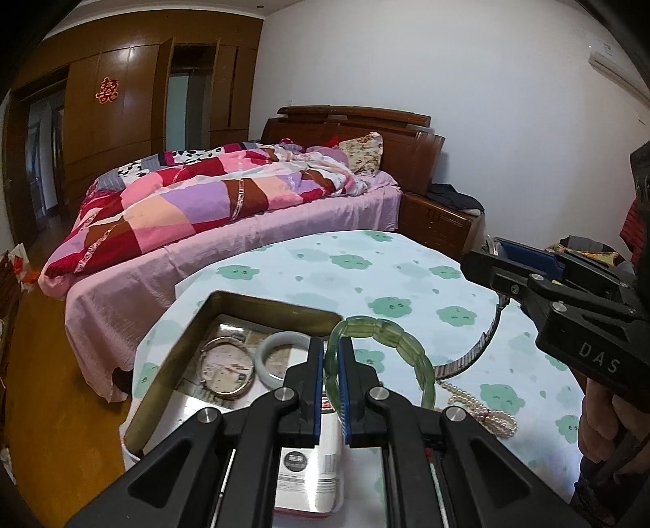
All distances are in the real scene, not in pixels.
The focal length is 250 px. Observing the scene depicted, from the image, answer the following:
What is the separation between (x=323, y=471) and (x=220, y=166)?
1273mm

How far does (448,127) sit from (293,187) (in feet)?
4.430

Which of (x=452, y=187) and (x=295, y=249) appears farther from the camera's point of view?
(x=452, y=187)

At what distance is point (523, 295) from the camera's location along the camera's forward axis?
92 mm

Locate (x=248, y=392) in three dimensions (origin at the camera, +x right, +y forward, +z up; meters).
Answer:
(-0.074, 0.208, -0.105)

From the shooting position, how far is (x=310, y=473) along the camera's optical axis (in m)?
0.151

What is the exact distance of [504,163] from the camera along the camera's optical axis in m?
1.321

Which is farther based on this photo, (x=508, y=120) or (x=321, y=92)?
(x=321, y=92)

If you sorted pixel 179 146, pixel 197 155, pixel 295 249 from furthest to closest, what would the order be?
pixel 179 146 > pixel 197 155 > pixel 295 249

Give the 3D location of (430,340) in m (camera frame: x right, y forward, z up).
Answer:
(0.133, 0.299, -0.079)

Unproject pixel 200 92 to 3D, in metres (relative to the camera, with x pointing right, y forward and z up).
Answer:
(-1.746, 2.354, 2.562)

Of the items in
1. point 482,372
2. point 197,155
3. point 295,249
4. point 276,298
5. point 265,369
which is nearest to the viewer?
point 265,369

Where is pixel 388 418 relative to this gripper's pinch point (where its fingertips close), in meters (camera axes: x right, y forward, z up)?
(0.019, -0.063, -0.008)

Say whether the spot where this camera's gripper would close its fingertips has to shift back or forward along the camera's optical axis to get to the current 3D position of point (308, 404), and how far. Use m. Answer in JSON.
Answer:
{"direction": "back", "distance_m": 0.055}

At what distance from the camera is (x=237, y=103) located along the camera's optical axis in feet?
8.671

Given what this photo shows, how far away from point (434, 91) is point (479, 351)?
83.70 inches

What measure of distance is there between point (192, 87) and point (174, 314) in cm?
400.2

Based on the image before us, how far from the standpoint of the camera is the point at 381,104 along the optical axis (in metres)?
1.756

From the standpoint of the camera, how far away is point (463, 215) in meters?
1.403

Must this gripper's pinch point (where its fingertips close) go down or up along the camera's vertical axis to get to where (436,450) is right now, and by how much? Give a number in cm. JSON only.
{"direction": "down", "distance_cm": 1.9}

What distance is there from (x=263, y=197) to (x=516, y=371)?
1.015 meters

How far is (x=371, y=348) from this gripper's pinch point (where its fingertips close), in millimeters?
167

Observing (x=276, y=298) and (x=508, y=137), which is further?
(x=508, y=137)

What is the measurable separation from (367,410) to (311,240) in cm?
42.3

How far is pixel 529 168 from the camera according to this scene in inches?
47.13

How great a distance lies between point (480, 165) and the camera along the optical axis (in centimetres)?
145.2

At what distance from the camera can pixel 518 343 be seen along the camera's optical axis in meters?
0.290
